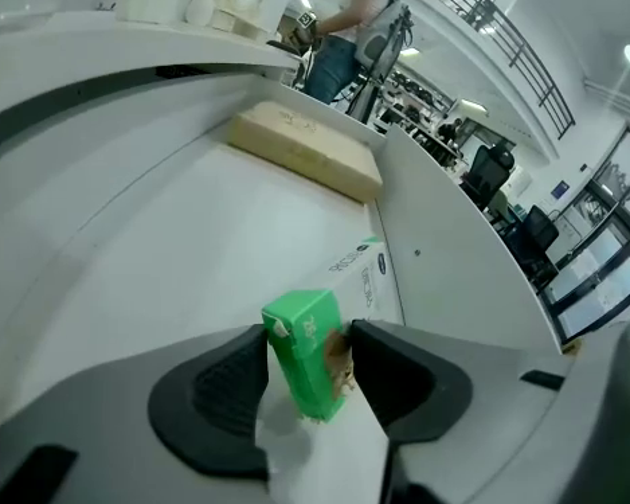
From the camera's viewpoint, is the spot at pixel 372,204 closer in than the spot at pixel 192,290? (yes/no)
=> No
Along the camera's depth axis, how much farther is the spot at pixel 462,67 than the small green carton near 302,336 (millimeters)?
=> 2412 millimetres
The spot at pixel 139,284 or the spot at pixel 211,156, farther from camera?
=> The spot at pixel 211,156
